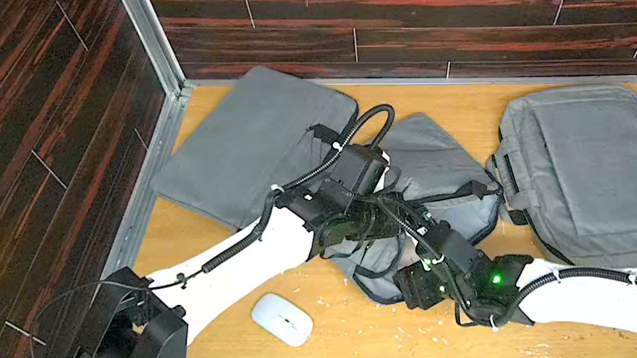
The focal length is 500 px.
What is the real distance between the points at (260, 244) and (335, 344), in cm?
39.8
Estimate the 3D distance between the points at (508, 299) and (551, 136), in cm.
50.9
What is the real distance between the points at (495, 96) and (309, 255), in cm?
75.8
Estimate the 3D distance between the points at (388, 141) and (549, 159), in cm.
32.7
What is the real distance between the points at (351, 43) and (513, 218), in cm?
53.0
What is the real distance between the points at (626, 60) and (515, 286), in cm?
81.5
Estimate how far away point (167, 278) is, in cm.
46.5
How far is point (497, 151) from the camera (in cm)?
107.3
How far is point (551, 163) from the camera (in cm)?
99.1
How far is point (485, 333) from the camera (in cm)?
84.8
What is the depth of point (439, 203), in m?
0.83
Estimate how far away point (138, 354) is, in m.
0.42
